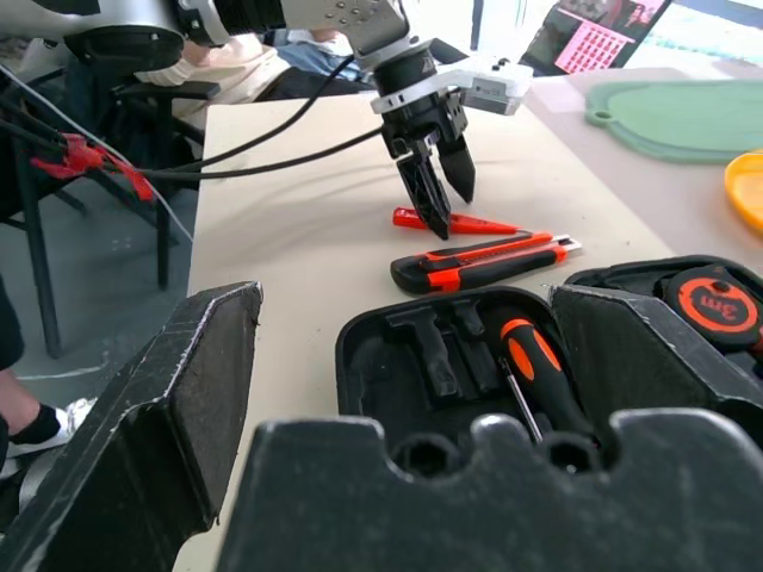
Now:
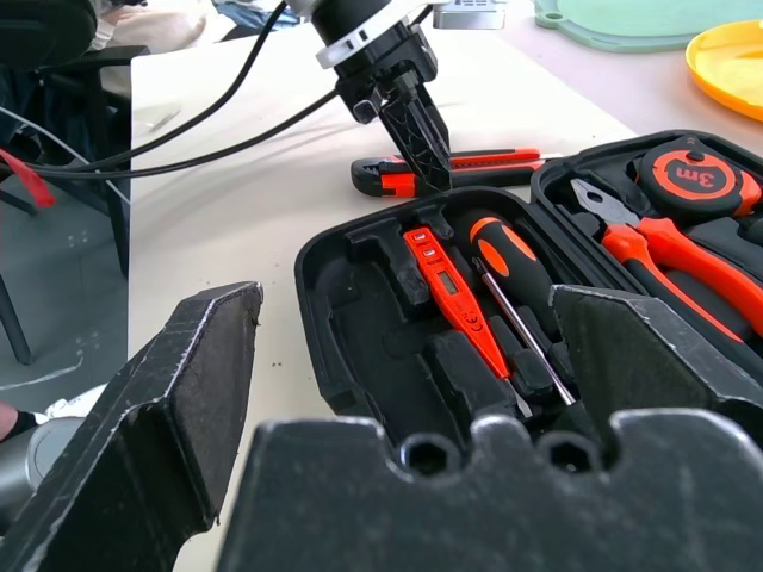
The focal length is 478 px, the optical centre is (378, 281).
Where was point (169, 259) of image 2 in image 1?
hidden
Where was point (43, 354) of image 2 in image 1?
[72, 350]
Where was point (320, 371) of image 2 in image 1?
hidden
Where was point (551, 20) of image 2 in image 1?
[599, 119]
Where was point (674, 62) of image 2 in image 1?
[716, 178]
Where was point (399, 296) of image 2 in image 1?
[427, 384]
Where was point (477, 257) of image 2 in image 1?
[503, 358]
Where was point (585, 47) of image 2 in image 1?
[631, 150]
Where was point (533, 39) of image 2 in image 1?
[579, 135]
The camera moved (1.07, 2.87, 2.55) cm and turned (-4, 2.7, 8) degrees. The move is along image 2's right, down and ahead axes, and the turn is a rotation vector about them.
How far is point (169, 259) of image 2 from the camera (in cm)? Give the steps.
Same point in image 1: hidden, so can't triangulate
Estimated depth ~ 31.1 cm
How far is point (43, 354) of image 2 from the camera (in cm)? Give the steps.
Same point in image 1: (72, 350)
Lens distortion: small
With the camera's turn undone = (72, 350) rotated by (4, -2.7, -8) degrees = (54, 362)
Parallax in x = 54 - 43 = 11 px
Pixels from centre = 54 - 378 = -324 px
Depth = (focal length * move right - pixels from centre * move ahead) / parallax = (478 * 1.07 - (-324) * 2.55) / 11 = (511.46 - (-826.2)) / 11 = 1337.66 / 11 = 121.6 cm
